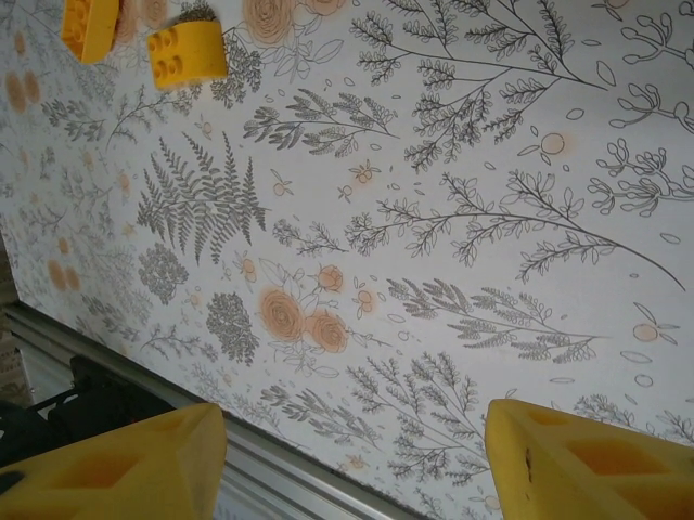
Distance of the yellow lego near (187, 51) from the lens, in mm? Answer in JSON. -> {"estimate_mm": 257}
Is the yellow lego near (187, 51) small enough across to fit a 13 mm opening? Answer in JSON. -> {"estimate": false}
